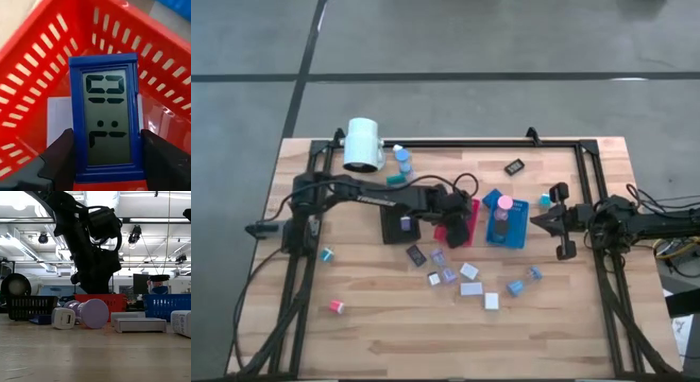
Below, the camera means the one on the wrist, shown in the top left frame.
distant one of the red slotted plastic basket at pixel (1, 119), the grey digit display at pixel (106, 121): red slotted plastic basket
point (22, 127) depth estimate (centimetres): 14.1
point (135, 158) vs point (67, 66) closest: point (135, 158)
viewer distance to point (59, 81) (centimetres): 14.9
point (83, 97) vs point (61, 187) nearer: point (61, 187)
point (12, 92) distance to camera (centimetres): 11.7
